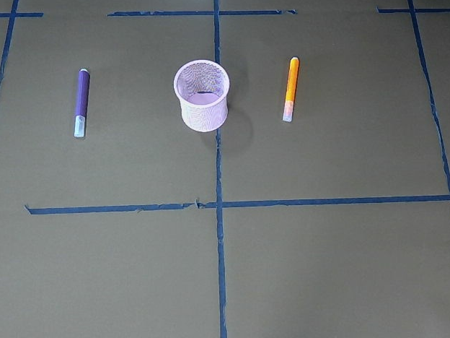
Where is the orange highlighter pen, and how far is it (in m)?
(293, 66), 0.948 m
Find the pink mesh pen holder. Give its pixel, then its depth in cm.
(201, 86), 91.1 cm
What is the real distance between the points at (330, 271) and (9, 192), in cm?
54.4
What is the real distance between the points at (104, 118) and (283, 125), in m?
0.323
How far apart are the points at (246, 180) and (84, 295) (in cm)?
31.6
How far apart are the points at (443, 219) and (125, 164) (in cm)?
55.0
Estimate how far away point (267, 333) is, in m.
0.755
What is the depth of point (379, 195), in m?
0.851
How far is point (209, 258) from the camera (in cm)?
80.0
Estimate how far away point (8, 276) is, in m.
0.777
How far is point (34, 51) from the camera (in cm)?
94.1
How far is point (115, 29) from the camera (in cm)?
96.9
